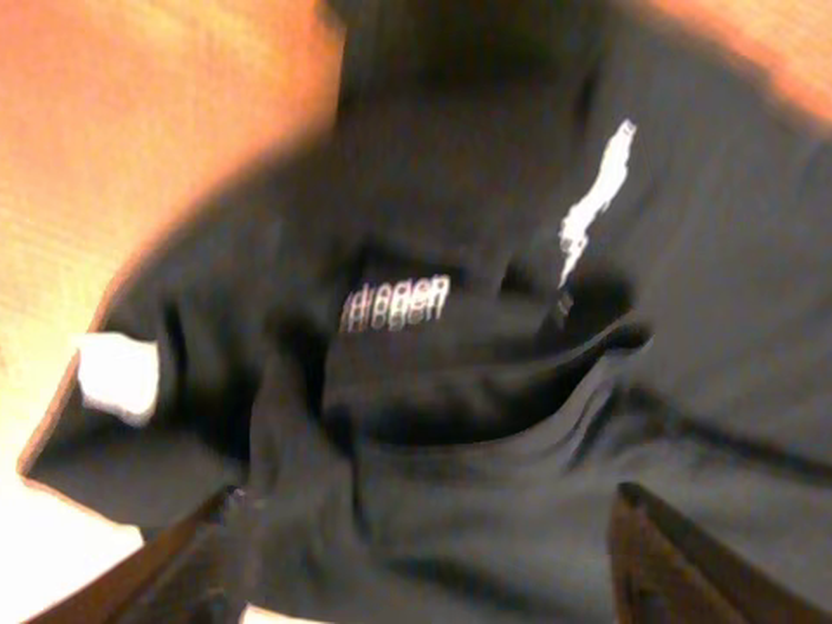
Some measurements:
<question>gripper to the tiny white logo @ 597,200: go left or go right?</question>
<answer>Right.</answer>
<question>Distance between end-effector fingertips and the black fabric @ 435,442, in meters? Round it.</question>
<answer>0.15 m.</answer>
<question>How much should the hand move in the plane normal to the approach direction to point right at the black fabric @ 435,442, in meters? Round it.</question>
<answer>Right: 0.01 m, then down: 0.08 m.</answer>
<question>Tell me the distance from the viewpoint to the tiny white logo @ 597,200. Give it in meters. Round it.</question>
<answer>0.25 m.</answer>
